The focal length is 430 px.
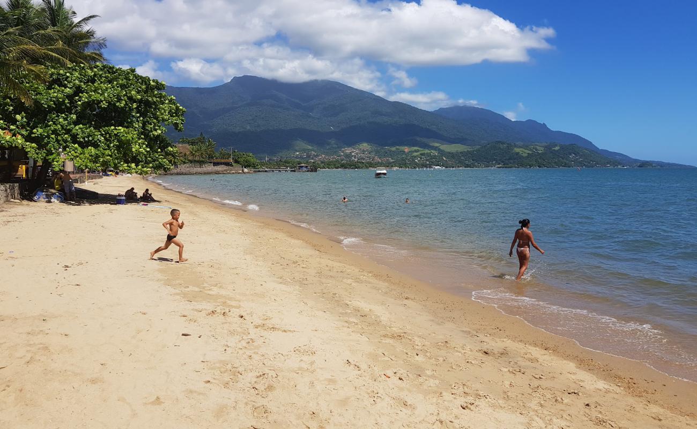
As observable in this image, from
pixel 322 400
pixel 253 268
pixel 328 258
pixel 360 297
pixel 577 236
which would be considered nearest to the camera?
pixel 322 400

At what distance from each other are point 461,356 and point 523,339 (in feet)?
6.15

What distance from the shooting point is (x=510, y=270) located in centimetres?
1301

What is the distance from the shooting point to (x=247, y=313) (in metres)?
7.00

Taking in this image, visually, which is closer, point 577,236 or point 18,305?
point 18,305

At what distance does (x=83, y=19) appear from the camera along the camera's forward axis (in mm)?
30828

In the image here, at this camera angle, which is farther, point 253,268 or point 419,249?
point 419,249

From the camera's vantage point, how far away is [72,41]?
2880 centimetres

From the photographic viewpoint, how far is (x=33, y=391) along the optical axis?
4.12m

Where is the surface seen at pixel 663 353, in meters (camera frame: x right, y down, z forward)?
(5.21, 2.30, 7.16)

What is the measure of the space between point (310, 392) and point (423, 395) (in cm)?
129

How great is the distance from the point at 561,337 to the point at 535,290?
3252 mm

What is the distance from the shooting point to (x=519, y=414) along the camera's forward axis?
15.5 feet

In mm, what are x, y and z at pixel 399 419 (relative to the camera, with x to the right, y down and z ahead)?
(520, 2082, 4395)

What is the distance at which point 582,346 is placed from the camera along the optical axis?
24.3 feet

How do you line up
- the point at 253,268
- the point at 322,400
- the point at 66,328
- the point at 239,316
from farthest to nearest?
the point at 253,268 > the point at 239,316 > the point at 66,328 > the point at 322,400

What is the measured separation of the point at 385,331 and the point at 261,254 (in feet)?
21.7

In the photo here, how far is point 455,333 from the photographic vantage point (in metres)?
7.44

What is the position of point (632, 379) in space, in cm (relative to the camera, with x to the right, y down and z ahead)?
(404, 234, 615)

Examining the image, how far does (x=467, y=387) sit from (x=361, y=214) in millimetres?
22393

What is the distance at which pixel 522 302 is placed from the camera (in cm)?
985

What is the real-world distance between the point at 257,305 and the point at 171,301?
139cm

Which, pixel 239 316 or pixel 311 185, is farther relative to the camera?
pixel 311 185
